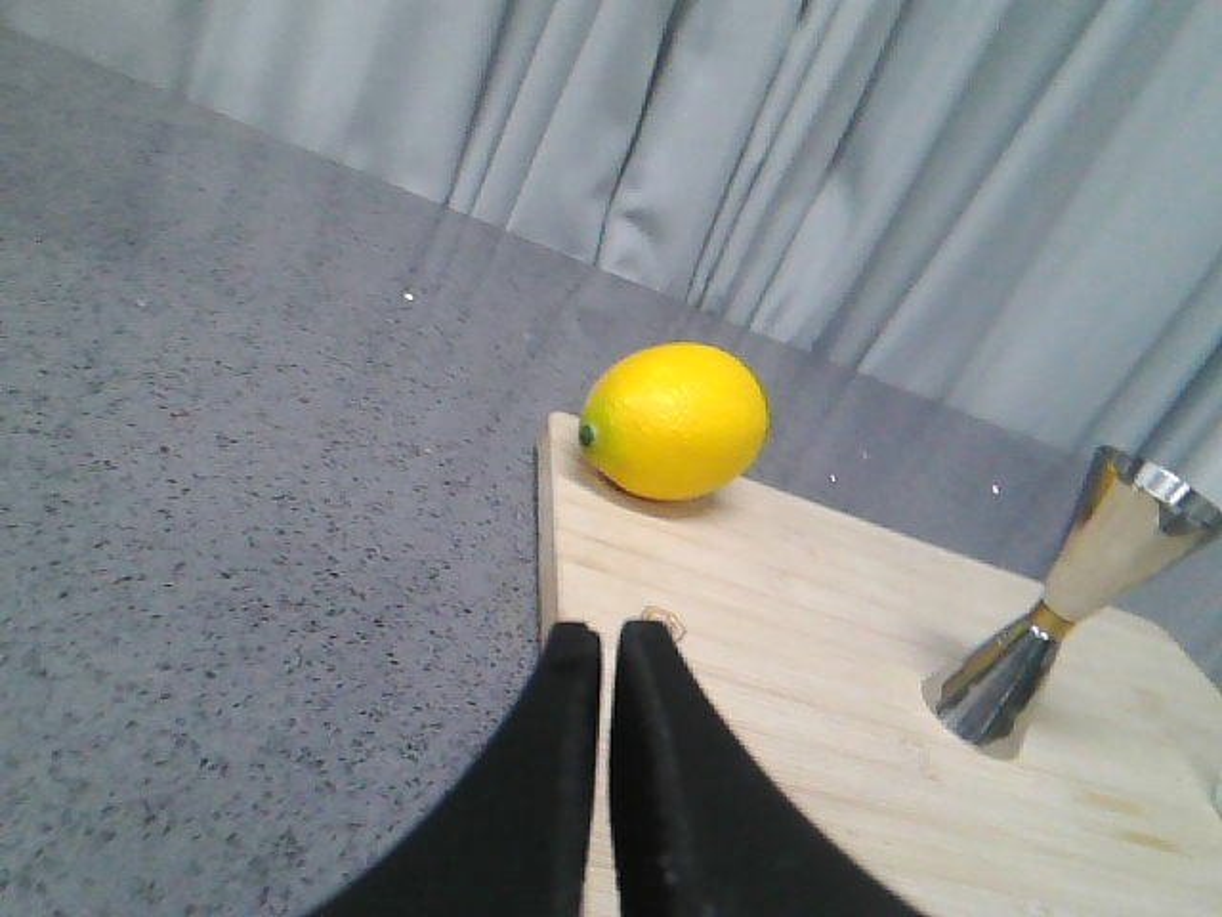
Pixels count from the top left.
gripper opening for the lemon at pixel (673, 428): 3.1 in
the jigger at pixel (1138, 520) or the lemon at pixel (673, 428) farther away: the lemon
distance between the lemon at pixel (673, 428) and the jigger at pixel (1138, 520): 6.4 in
